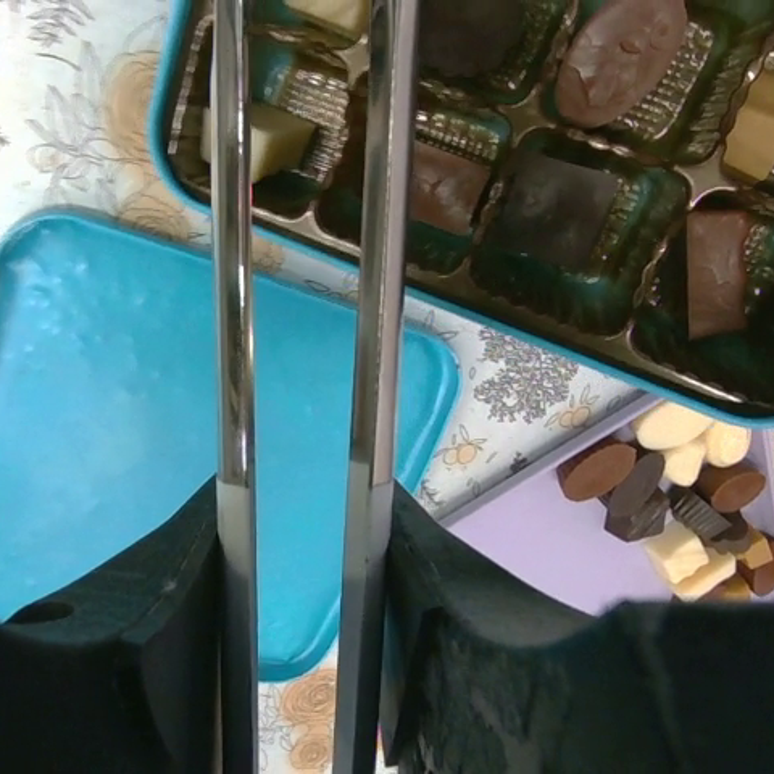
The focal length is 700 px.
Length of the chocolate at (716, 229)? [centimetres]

around 3.0 centimetres

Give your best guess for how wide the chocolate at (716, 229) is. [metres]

Probably around 0.014 metres.

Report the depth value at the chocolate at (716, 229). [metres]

0.171 metres.

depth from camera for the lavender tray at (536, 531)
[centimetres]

Somewhere near 35.0 centimetres.

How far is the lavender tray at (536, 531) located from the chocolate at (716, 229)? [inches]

Roughly 8.3 inches.

